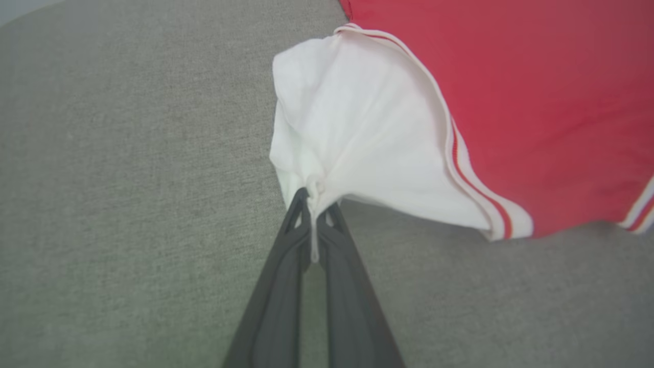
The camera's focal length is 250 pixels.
- nearest to cam (the spot at pixel (215,72)|the spot at pixel (96,176)): the spot at pixel (96,176)
- camera depth of the spot at pixel (415,279): 4.6 in
- camera-nearest of the spot at pixel (501,319) and the spot at pixel (162,132): the spot at pixel (501,319)
- the spot at pixel (569,123) distance from lens: 5.8 in
- the spot at pixel (505,197) camera distance: 5.0 in
- Distance (the spot at pixel (505,197), the spot at pixel (215,72)): 7.7 in
